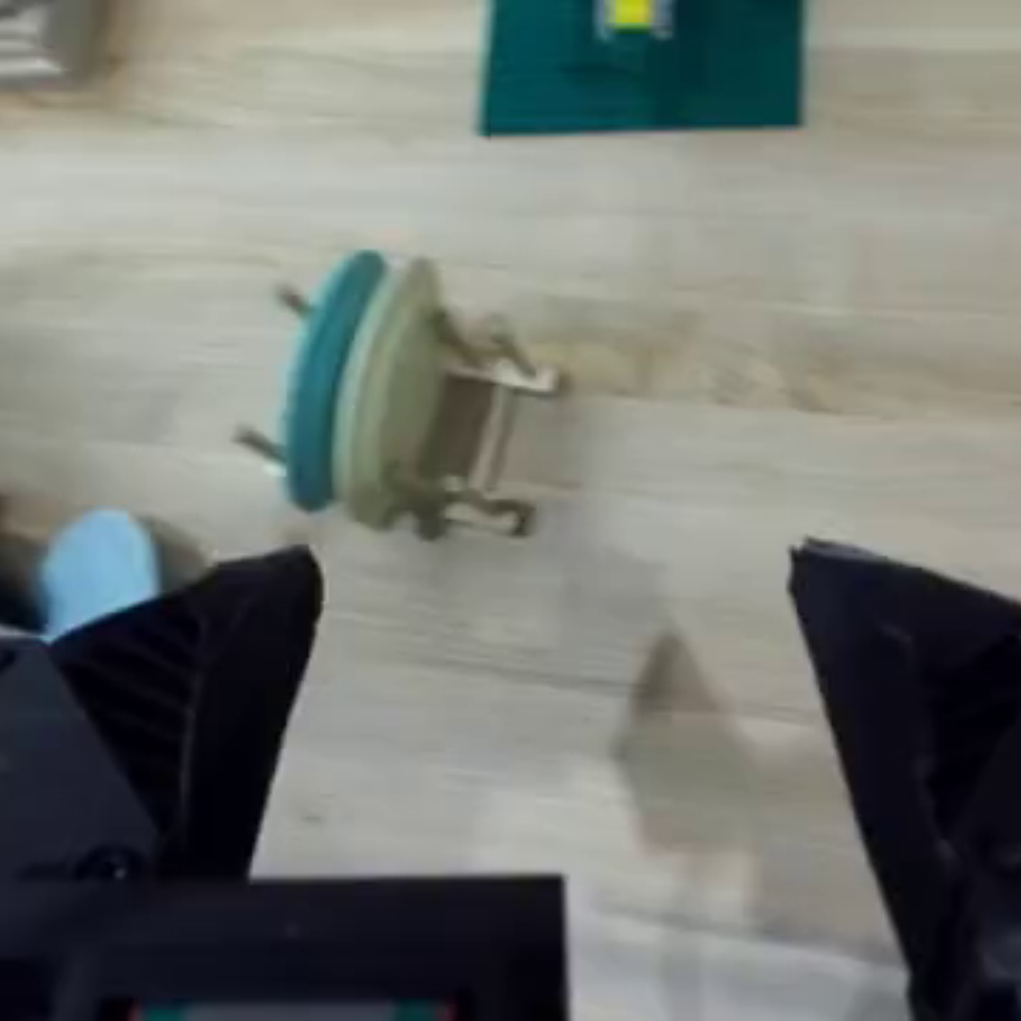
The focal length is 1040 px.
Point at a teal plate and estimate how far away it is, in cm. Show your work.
Pixel: (350, 287)
Edge pixels: (297, 503), (352, 256)
Size in pixels = √((352 − 297)² + (503 − 256)²) = 253 px
Real size ≈ 10.1 cm
Depth = focal length × real size ÷ size in pixels = 1040 × 10.1 ÷ 253 = 41.5 cm
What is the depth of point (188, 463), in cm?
53.1
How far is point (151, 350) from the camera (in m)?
0.550
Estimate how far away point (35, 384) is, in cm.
56.2
